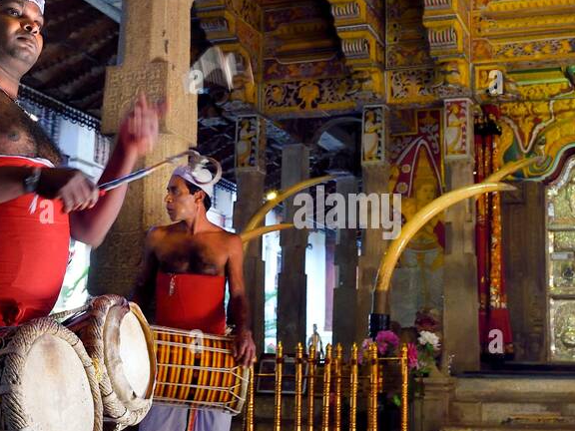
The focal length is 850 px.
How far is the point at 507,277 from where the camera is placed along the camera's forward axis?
12.5 metres

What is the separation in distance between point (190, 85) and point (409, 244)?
7327mm

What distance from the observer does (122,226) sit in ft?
16.9

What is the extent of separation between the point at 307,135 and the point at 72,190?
37.7 feet

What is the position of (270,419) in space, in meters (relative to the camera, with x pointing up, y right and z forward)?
(-2.07, -0.17, 8.61)

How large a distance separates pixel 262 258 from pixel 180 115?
6.90m

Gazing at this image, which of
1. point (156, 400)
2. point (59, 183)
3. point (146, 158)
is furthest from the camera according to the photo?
point (146, 158)

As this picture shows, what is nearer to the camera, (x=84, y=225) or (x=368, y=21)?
(x=84, y=225)

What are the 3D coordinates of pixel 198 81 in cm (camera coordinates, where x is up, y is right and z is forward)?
(82, -54, 538)

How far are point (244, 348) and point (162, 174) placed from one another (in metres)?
1.25

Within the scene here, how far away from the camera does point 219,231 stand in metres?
5.11

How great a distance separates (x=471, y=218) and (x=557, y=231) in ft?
9.53

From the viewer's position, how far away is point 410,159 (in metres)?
12.3

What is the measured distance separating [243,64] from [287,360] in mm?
4877

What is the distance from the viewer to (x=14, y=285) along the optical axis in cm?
223

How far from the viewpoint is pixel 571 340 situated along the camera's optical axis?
41.2ft

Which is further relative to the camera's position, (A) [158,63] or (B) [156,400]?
(A) [158,63]

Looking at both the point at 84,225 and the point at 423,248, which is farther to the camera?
the point at 423,248

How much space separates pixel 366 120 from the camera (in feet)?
38.6

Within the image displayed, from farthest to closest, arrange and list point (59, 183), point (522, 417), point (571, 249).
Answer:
point (571, 249), point (522, 417), point (59, 183)

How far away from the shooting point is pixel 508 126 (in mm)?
12069

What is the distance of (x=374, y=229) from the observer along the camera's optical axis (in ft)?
37.0

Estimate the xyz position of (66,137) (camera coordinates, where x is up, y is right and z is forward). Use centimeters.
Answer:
(152, -431, 1722)
